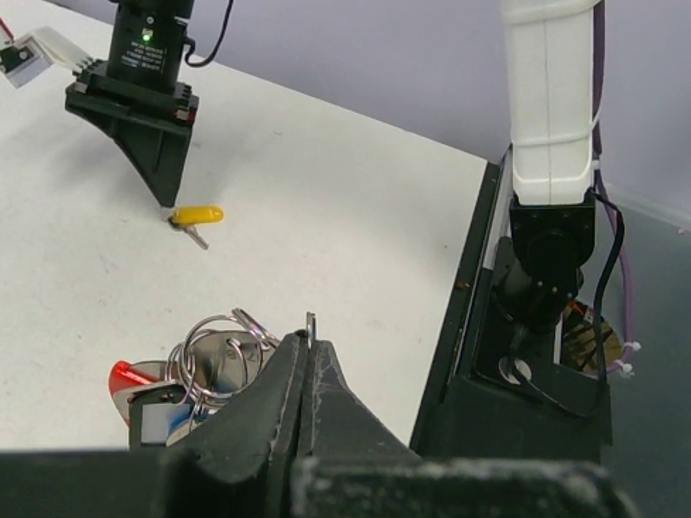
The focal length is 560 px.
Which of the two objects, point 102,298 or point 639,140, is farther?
point 639,140

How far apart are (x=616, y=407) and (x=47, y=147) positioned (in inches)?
23.83

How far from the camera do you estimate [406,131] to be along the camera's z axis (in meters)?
0.73

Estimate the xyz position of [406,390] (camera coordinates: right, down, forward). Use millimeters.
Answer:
(50, 108, 453)

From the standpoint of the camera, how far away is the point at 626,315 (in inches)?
22.58

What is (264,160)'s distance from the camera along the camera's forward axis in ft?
2.06

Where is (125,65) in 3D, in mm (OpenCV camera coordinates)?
(-174, -153, 438)

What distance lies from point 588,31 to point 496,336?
26.3 centimetres

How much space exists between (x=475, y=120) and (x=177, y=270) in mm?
456

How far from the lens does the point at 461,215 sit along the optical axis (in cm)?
63.3

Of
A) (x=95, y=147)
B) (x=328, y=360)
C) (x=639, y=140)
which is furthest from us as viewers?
(x=639, y=140)

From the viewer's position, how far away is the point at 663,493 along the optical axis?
0.44 m

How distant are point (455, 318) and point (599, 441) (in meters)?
0.16

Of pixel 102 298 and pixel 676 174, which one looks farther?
pixel 676 174

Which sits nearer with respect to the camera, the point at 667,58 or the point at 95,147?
the point at 95,147

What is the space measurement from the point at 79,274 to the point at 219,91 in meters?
0.34

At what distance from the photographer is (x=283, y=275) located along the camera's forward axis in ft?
1.69

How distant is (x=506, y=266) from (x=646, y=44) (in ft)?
0.99

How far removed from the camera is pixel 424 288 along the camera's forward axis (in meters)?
0.54

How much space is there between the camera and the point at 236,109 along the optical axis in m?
0.69

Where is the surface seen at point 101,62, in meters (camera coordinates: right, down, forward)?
(-0.201, -0.161, 0.455)

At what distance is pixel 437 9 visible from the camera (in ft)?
2.23

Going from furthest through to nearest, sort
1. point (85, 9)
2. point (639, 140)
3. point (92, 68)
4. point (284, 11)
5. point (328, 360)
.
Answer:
point (85, 9)
point (284, 11)
point (639, 140)
point (92, 68)
point (328, 360)
